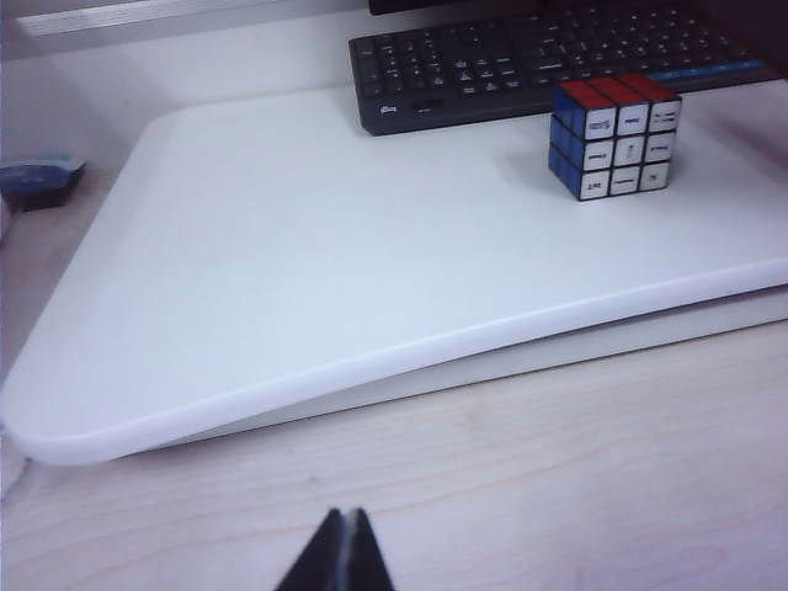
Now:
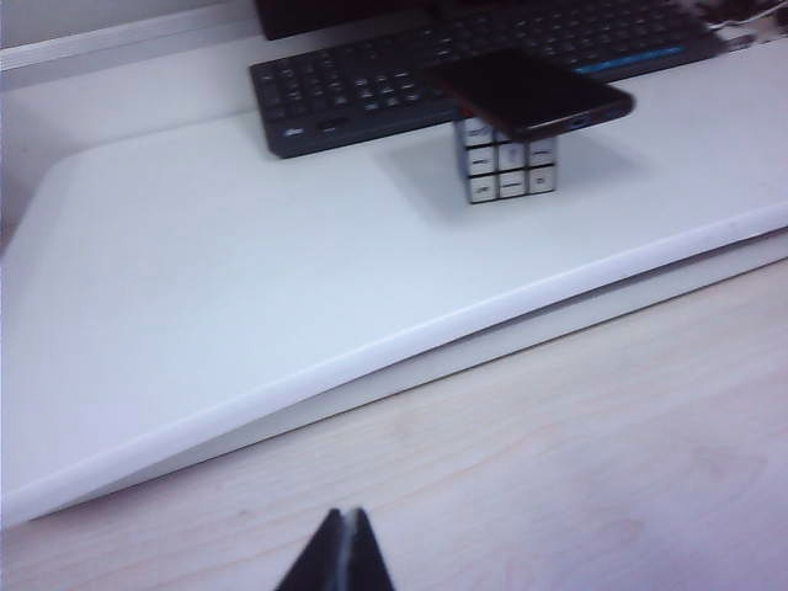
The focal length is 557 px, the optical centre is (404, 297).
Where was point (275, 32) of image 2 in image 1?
[379, 7]
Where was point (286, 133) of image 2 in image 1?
[380, 110]
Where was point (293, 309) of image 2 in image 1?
[379, 286]
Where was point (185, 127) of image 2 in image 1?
[280, 96]
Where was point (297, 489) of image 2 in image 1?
[367, 464]
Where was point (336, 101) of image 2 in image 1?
[434, 82]
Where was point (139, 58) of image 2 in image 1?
[244, 23]
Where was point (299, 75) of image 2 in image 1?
[399, 53]
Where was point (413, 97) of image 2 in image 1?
[512, 84]
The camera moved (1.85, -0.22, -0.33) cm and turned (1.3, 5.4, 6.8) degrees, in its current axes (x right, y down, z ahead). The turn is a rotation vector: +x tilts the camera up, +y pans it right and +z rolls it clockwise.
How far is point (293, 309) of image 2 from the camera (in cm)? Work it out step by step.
Same point in image 1: (379, 286)
Lens distortion: small
Corrected for the turn = (379, 286) rotated by (-1.3, -5.4, -6.8) degrees = (326, 305)
Shift in x = 326 - 293 = 33 px
Pixels from centre = 326 - 404 = -78 px
Depth = (focal length × move right - pixels from centre × move ahead) / shift = (557 × 1.85 - (-78) × (-0.33)) / 33 = (1030.45 - 25.74) / 33 = 1004.71 / 33 = 30.4 cm
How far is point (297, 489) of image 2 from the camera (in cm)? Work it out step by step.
Same point in image 1: (367, 464)
Lens distortion: small
Corrected for the turn = (367, 464) rotated by (-1.3, -5.4, -6.8) degrees = (335, 486)
Shift in x = 335 - 297 = 38 px
Pixels from centre = 335 - 404 = -69 px
Depth = (focal length × move right - pixels from centre × move ahead) / shift = (557 × 1.85 - (-69) × (-0.33)) / 38 = (1030.45 - 22.77) / 38 = 1007.68 / 38 = 26.5 cm
